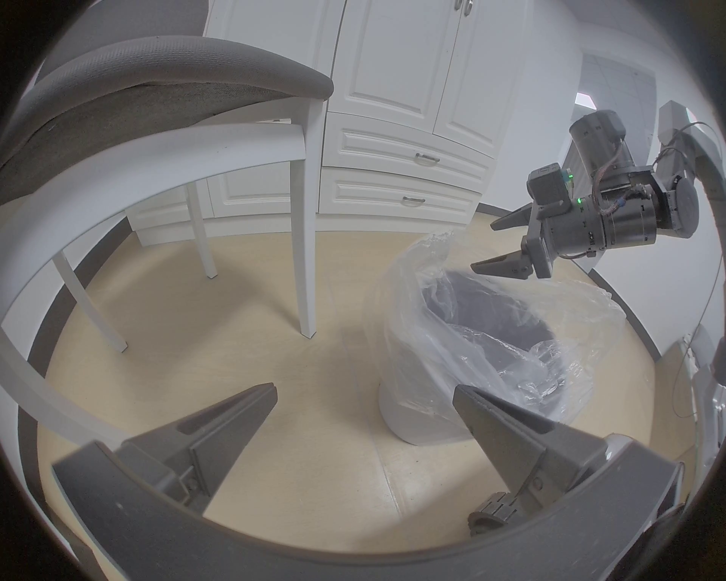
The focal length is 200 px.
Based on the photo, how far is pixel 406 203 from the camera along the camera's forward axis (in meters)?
0.790

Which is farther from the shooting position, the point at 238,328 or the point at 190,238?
the point at 190,238

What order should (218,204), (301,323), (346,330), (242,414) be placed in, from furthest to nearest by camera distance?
(218,204) → (346,330) → (301,323) → (242,414)

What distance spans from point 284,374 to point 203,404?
0.561 feet

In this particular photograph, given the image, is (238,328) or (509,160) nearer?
(238,328)

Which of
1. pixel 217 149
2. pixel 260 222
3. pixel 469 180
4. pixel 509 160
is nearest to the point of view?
pixel 217 149

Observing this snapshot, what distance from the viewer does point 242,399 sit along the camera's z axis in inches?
2.77

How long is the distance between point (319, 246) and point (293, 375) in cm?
48.8

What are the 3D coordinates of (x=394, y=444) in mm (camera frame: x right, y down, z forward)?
(55, 266, 285)

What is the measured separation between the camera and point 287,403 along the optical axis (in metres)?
0.310

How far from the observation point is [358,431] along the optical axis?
0.970 ft

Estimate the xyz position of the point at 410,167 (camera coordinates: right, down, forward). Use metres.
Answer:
(0.185, -0.481, 0.669)

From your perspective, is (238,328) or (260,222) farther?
(260,222)

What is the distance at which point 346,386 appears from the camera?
0.355 m

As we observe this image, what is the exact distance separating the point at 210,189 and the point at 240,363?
59.8 cm

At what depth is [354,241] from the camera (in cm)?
76.3

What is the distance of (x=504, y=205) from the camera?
159.7 centimetres

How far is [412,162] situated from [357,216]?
0.309 m

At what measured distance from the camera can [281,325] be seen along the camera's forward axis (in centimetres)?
43.0

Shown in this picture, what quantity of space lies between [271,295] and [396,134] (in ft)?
2.201

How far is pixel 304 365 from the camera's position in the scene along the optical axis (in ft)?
1.218

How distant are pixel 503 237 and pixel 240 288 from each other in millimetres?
1597

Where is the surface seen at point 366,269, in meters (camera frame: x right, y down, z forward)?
(0.011, -0.075, 0.642)
